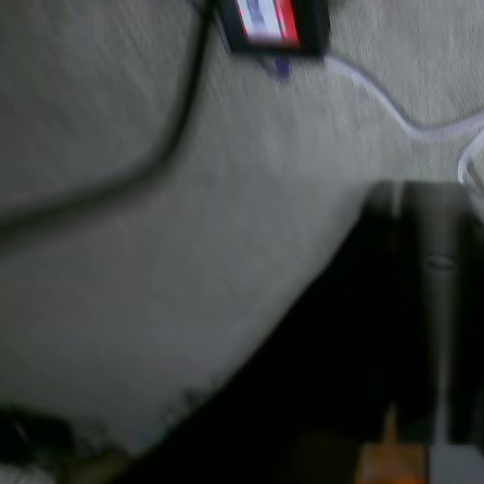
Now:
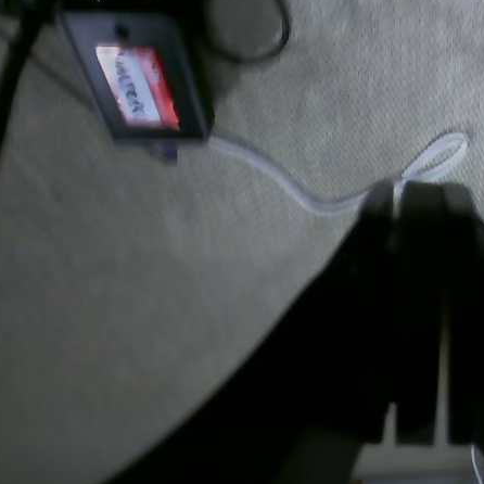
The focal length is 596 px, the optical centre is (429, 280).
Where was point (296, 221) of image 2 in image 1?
[394, 145]
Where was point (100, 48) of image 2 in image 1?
out of view
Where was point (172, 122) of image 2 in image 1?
[292, 37]
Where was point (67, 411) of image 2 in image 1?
[158, 313]
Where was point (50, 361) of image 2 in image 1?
[146, 266]
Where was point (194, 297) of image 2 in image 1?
[286, 214]
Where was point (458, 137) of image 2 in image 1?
out of view
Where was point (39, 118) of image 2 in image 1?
[151, 25]
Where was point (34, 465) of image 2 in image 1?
[125, 358]
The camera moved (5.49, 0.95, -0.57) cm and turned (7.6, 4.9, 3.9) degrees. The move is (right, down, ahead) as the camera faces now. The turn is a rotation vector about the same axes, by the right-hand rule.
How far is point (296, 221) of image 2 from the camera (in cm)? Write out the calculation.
Same point in image 1: (394, 145)
Lens distortion: small
Corrected for the turn = (394, 145) rotated by (-7.6, -4.9, -3.9) degrees = (337, 230)
Parallax in x = 337 - 296 = 41 px
Pixels from centre = 337 - 429 = -92 px
Depth = (focal length * move right - pixels from centre * move ahead) / parallax = (596 * 5.49 - (-92) * (-0.57)) / 41 = (3272.04 - 52.44) / 41 = 3219.6 / 41 = 78.5 cm
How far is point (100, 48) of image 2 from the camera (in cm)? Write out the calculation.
Same point in image 1: out of view, so can't triangulate
Depth by eye ≈ 49.8 cm
